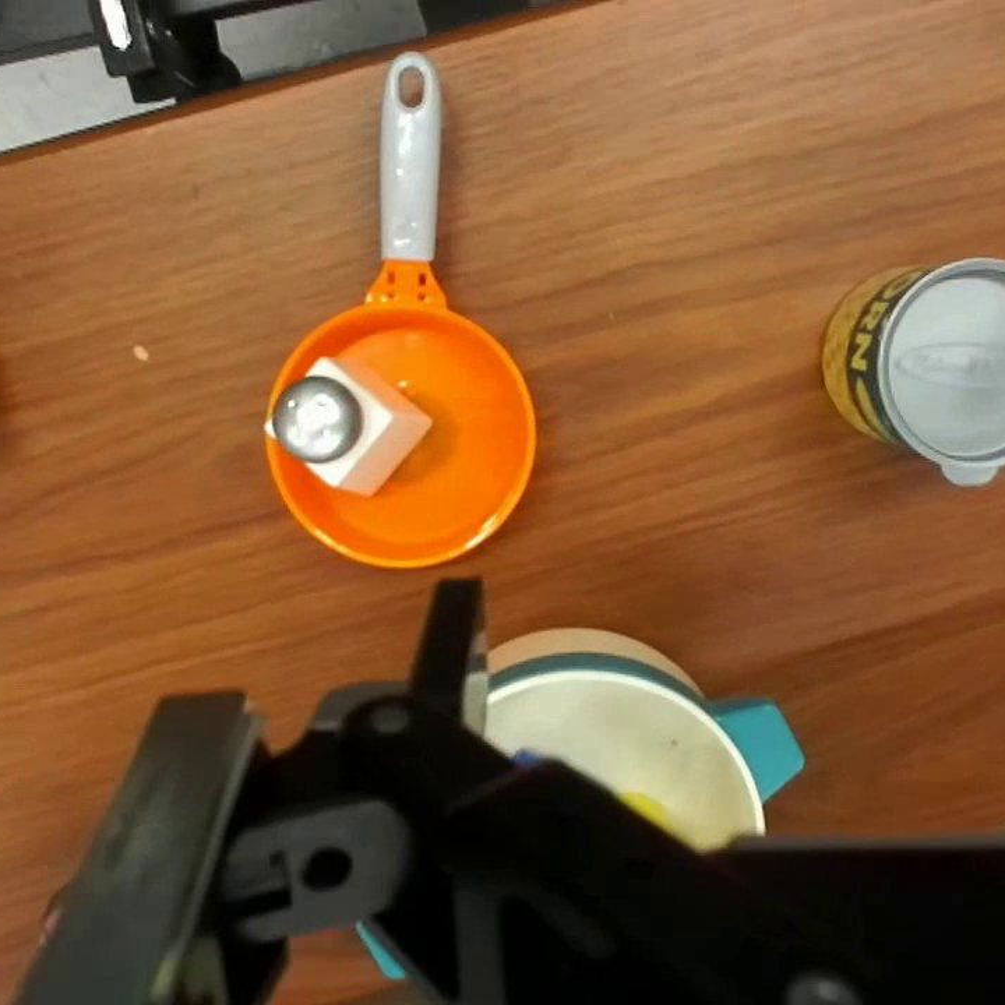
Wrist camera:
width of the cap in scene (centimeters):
2.4
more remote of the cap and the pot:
pot
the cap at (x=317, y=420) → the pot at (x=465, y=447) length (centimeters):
8.1
